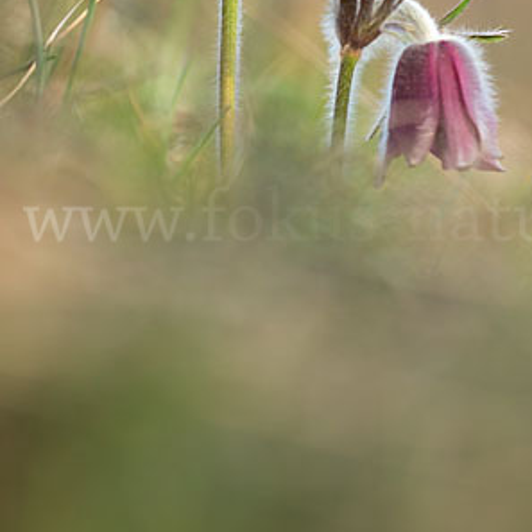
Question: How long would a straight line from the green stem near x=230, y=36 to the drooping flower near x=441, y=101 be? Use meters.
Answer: I get 0.040 m.

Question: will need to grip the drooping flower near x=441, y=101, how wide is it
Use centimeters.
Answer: Looks like 1.9 cm.

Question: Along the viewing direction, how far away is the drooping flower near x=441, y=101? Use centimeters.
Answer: Roughly 29.8 cm from the viewpoint.

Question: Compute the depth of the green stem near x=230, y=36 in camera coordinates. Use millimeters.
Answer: Roughly 303 mm.

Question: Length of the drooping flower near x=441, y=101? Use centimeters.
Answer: It's about 3.1 cm long.

